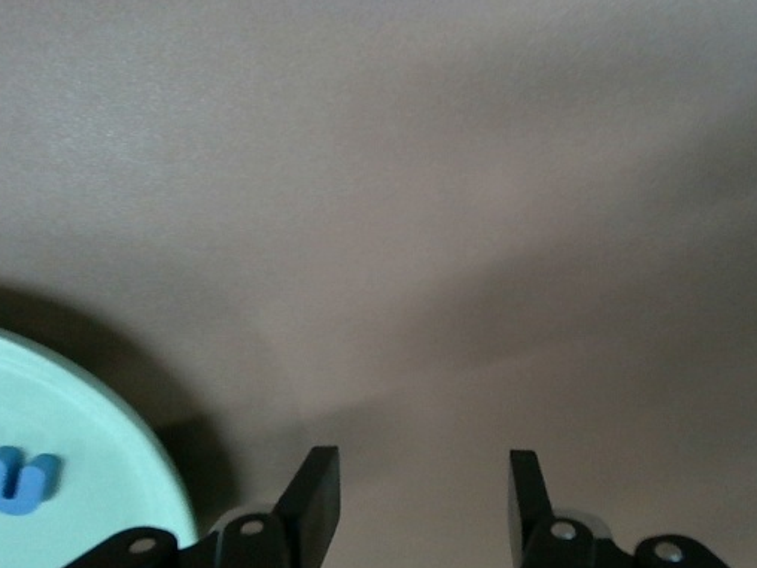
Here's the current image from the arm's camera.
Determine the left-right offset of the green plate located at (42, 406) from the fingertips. left: 0.148 m
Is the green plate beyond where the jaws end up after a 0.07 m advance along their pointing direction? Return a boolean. false
